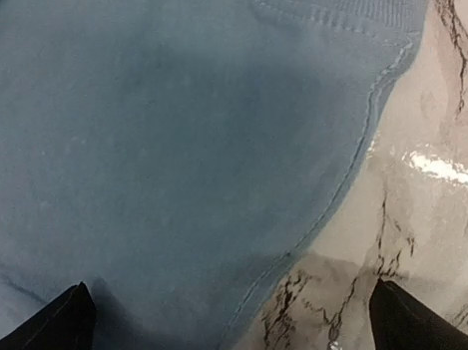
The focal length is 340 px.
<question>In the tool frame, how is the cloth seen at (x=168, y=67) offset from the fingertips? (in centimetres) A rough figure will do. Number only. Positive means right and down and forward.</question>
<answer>[-2, -6, 4]</answer>
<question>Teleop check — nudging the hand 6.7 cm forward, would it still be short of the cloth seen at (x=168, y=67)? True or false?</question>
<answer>false</answer>
